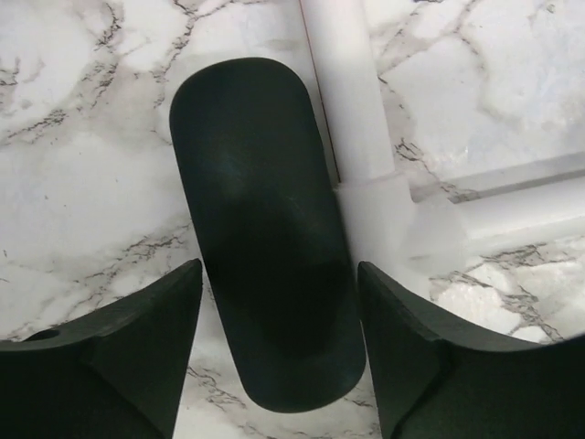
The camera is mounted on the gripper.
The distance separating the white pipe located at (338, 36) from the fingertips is 9.7 centimeters.
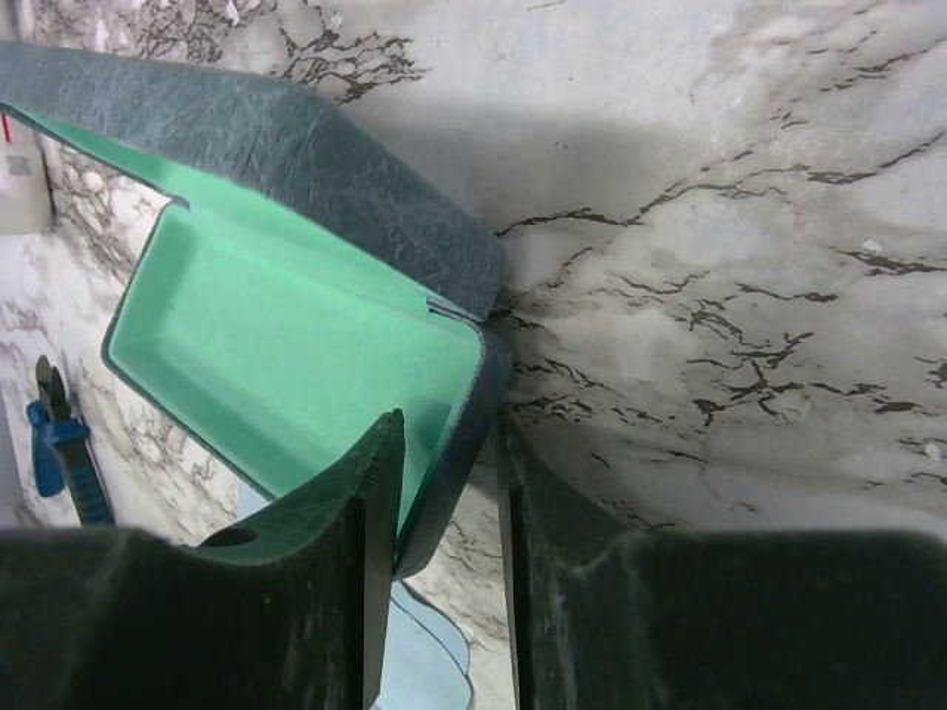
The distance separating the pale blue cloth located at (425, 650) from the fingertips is 9.4 centimeters.
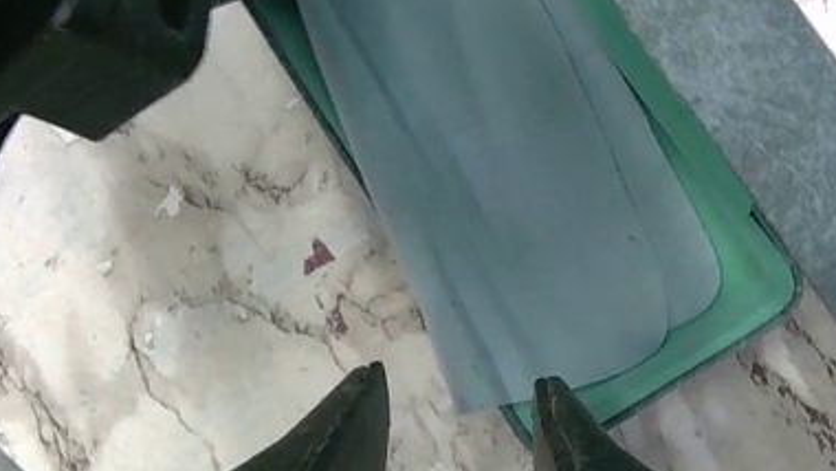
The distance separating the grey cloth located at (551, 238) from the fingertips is 5.4 centimeters.
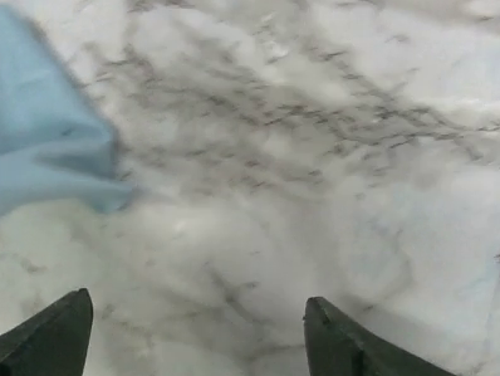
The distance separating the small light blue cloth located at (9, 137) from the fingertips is 11.3 centimeters.
